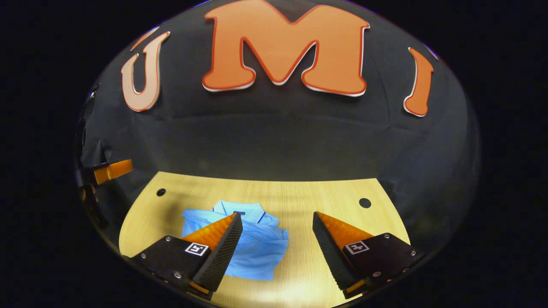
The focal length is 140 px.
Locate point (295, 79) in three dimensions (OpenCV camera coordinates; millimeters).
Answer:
(41, -173, 222)

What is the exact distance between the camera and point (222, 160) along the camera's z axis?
0.393 metres

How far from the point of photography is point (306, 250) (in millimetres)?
261

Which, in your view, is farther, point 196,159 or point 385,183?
point 385,183

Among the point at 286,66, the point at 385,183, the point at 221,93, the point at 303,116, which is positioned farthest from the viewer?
the point at 385,183

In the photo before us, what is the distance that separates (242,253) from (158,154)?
49.0cm

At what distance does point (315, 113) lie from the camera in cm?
27.6

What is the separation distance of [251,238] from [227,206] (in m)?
0.150

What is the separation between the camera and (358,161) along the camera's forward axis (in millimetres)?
391

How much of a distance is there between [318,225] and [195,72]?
1.189ft

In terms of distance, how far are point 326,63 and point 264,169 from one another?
366 mm

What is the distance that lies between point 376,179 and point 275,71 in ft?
2.046

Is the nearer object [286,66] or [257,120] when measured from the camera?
[286,66]

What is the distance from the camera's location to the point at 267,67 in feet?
0.659

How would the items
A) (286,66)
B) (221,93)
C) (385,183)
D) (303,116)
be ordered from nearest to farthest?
(286,66), (221,93), (303,116), (385,183)

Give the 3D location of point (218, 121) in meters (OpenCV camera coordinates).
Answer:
(-0.133, -0.096, 0.288)

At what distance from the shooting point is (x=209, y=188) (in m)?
0.453

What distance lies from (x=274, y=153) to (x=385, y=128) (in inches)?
13.84

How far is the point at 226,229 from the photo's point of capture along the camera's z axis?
10.0cm

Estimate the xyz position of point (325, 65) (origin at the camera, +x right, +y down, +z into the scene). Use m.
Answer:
(0.099, -0.206, 0.193)

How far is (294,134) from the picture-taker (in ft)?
1.046

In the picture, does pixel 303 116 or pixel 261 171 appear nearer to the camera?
pixel 303 116

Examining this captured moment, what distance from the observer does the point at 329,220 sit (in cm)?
11.1
